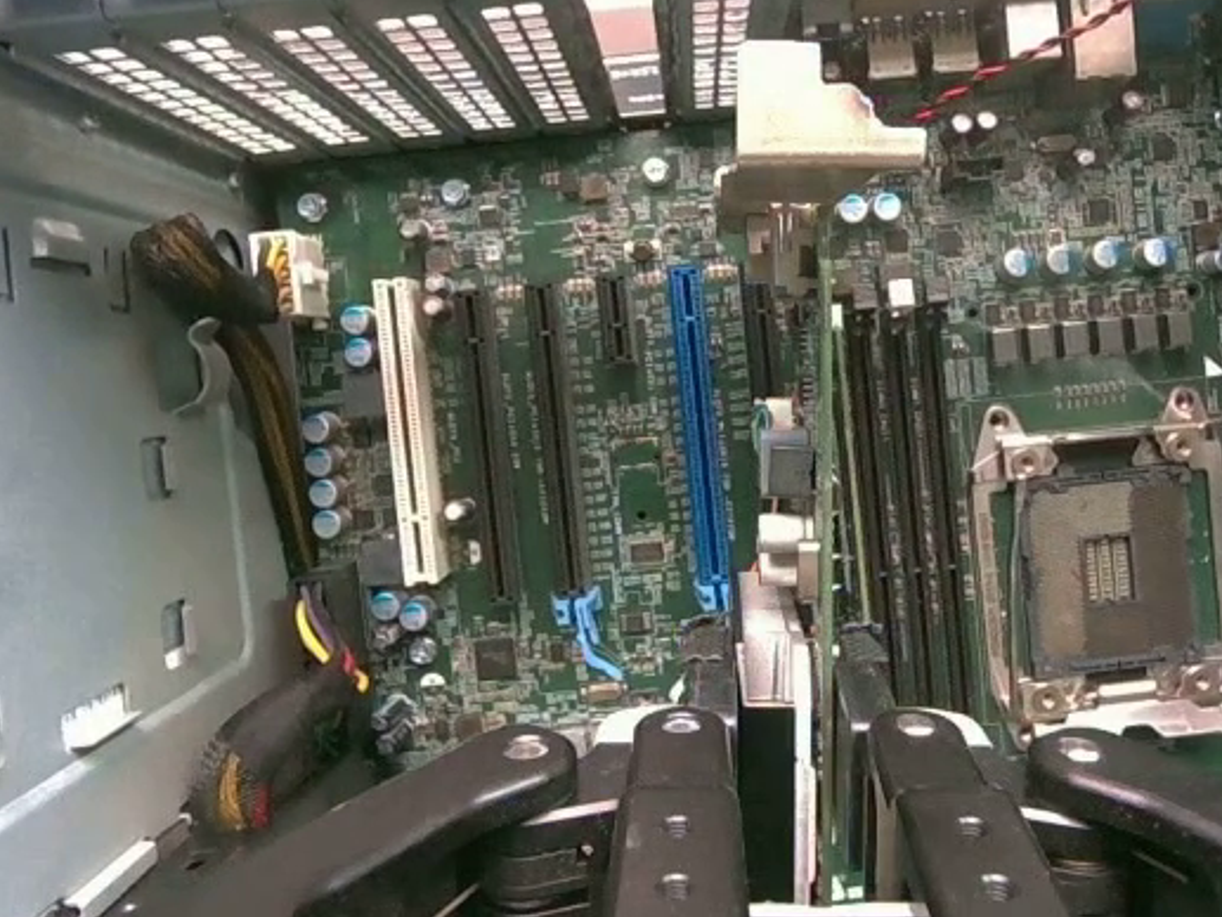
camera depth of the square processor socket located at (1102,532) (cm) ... 27.3
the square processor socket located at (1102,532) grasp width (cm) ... 4.9
